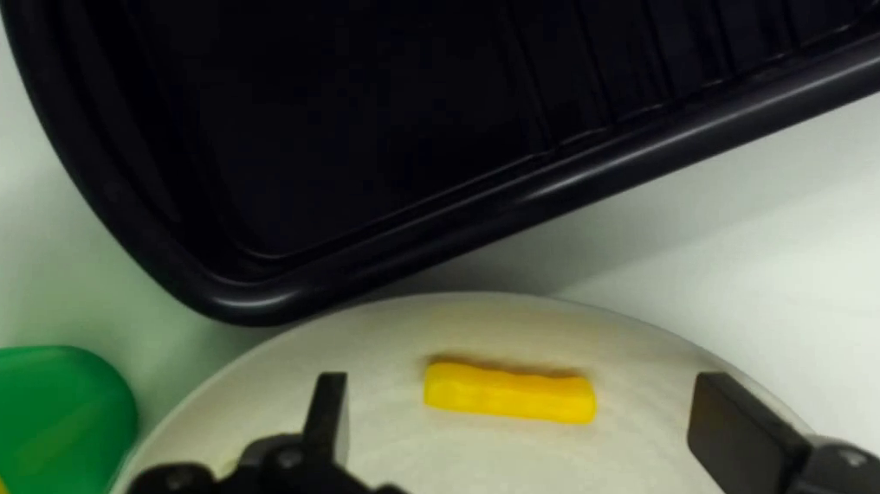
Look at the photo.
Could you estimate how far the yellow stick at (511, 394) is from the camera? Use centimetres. 19.8 centimetres.
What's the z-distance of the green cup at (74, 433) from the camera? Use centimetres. 17.9 centimetres.
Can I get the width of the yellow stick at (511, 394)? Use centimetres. 1.4 centimetres.
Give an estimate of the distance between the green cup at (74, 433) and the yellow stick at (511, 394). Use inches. 5.0 inches.
